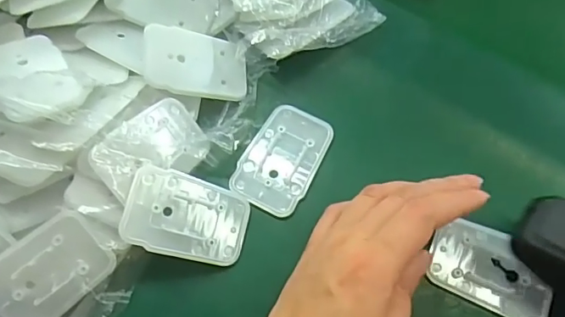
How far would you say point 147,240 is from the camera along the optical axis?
27.2 cm

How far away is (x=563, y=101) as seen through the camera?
33.7cm

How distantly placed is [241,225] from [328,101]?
10.7cm

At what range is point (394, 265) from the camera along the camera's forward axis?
229 mm

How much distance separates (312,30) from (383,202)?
12.5cm

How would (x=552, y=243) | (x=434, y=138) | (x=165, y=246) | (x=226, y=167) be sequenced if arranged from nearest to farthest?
(x=552, y=243), (x=165, y=246), (x=226, y=167), (x=434, y=138)

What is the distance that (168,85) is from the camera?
0.990ft

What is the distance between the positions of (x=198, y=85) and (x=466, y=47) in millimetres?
186

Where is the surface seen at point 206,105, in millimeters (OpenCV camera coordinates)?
(-49, -34, 325)

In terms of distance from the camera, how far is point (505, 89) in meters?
0.339

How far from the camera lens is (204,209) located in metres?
0.289

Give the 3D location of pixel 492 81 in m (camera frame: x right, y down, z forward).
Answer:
(0.143, -0.052, 0.342)

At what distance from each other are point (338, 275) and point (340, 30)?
0.553 ft

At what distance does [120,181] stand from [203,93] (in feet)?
0.249

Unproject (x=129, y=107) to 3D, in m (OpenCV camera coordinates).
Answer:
(-0.089, -0.030, 0.294)

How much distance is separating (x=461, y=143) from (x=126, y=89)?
0.216 meters

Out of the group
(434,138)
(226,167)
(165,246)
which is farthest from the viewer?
(434,138)

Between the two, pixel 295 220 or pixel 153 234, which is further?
pixel 295 220

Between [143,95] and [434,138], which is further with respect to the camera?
[434,138]

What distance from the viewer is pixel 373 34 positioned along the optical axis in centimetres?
35.2

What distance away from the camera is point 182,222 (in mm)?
281

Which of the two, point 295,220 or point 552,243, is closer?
point 552,243

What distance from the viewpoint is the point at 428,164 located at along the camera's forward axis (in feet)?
1.092
